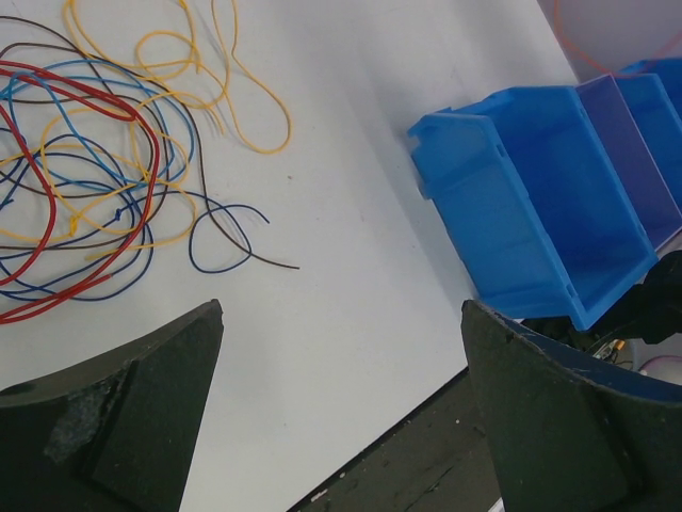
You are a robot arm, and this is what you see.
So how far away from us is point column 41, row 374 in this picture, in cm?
27.7 centimetres or so.
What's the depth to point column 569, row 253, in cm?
48.7 centimetres, roughly.
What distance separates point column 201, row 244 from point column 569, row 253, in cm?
Somewhere around 40.9 centimetres.
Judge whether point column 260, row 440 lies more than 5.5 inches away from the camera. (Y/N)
Y
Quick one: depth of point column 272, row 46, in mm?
I'd estimate 410 millimetres.
